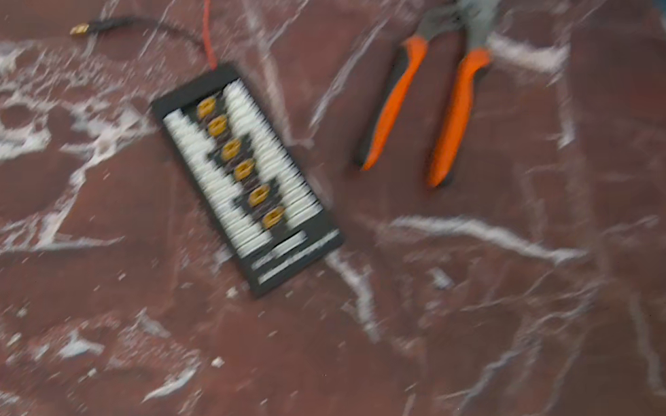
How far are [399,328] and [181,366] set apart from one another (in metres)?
0.139

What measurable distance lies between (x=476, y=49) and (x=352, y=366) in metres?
0.240

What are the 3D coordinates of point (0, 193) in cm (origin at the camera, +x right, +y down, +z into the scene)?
(-22.2, -0.9, 26.5)

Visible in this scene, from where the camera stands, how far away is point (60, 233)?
26.9 cm

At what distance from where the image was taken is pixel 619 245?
37.1cm

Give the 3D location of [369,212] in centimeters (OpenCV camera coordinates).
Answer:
(2.1, 0.3, 33.0)

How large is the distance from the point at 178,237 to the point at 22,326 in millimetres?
108

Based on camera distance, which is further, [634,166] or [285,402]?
[634,166]

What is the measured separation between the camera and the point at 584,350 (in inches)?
13.36

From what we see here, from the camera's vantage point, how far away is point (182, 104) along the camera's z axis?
299 millimetres

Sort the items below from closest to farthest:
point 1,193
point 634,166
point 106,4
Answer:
1. point 1,193
2. point 106,4
3. point 634,166

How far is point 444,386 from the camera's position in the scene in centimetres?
30.8

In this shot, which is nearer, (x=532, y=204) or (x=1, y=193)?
(x=1, y=193)

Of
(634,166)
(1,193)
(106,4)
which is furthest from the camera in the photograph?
(634,166)

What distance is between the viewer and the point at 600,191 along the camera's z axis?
1.251ft

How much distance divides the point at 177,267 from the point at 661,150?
0.366 metres

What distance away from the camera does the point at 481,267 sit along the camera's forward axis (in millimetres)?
339

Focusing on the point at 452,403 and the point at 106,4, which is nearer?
the point at 452,403

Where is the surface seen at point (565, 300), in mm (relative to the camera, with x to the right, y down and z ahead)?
(145, 56, 347)

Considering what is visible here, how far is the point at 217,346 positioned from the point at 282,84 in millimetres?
183

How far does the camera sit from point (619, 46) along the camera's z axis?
431 millimetres

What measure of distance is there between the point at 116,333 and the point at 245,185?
11.8 cm

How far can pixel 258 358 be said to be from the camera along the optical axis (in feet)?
0.922
